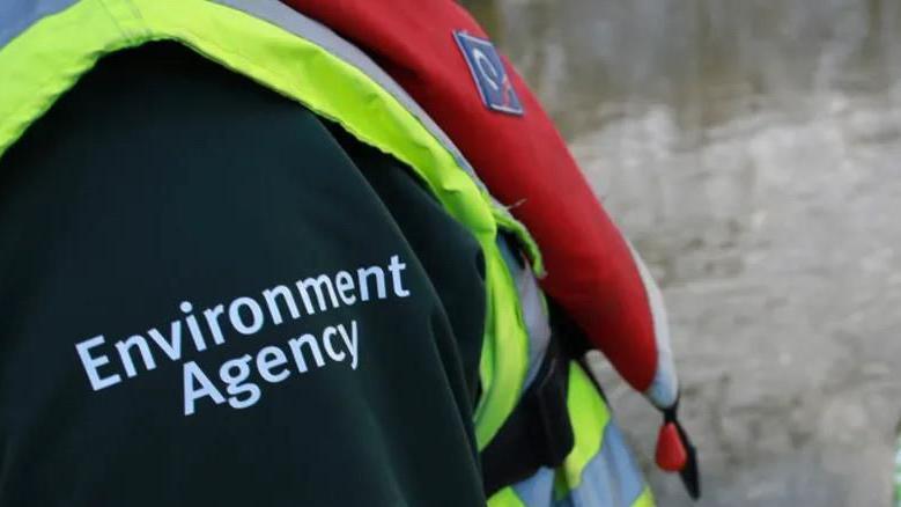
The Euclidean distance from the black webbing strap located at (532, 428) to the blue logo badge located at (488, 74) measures 235 mm.
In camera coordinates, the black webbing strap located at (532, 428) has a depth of 1364 mm.
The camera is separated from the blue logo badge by 1360 mm.
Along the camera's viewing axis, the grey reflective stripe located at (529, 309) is 1370 mm out.
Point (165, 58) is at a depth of 1082 mm.
